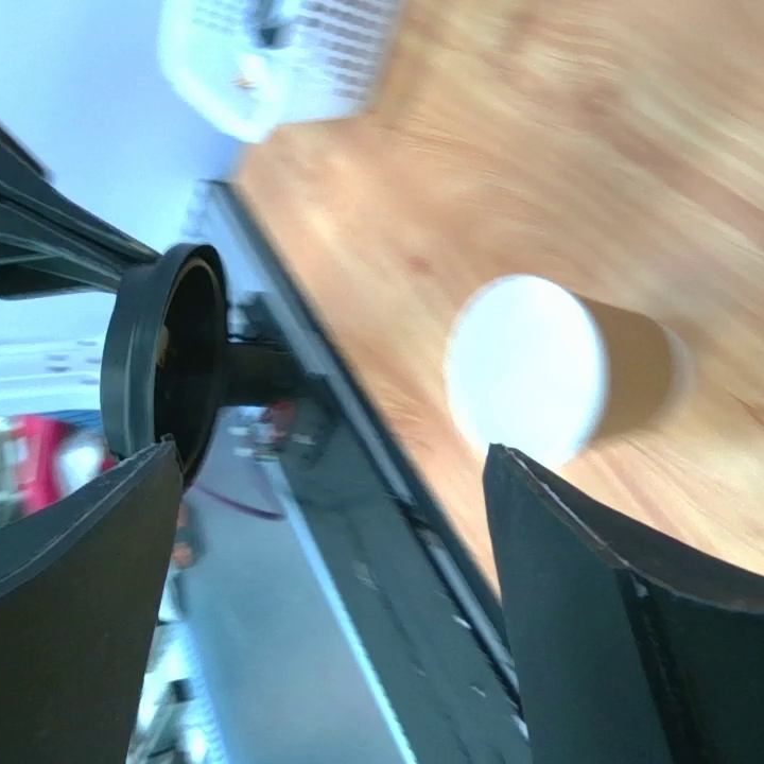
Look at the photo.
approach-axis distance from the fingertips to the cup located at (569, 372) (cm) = 11
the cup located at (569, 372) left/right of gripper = right
